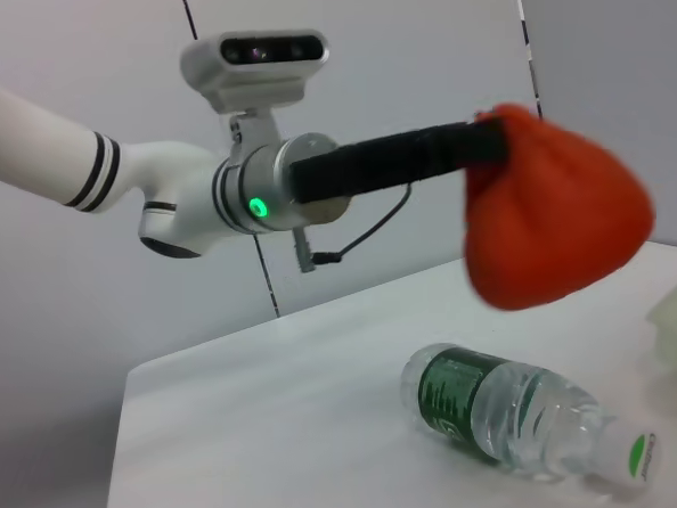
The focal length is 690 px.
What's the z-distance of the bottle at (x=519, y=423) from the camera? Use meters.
About 0.384m from the camera.
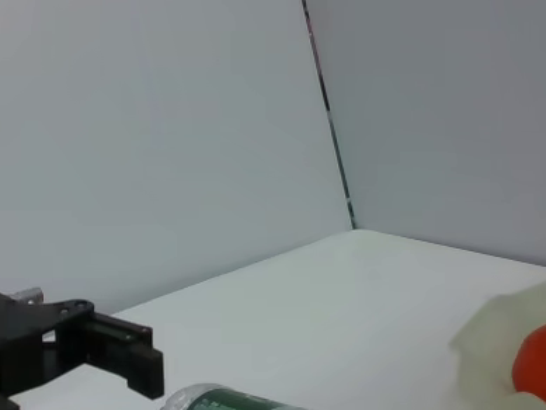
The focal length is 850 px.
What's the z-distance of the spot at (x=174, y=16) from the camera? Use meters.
About 0.878m from the camera.
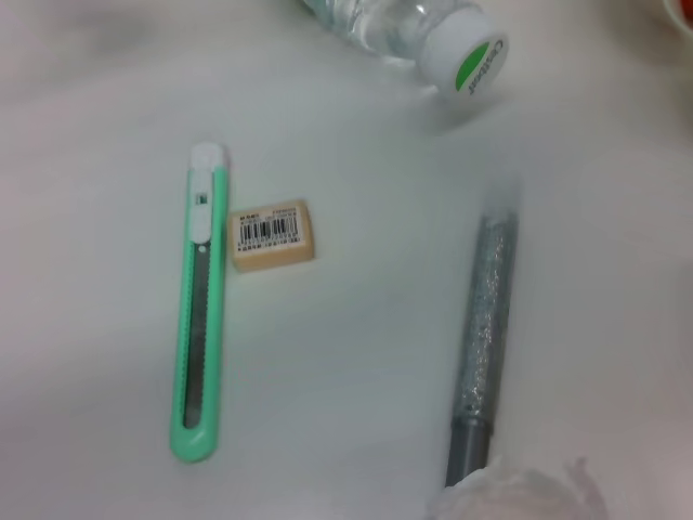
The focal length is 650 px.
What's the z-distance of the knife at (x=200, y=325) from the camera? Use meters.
About 0.244m from the camera.
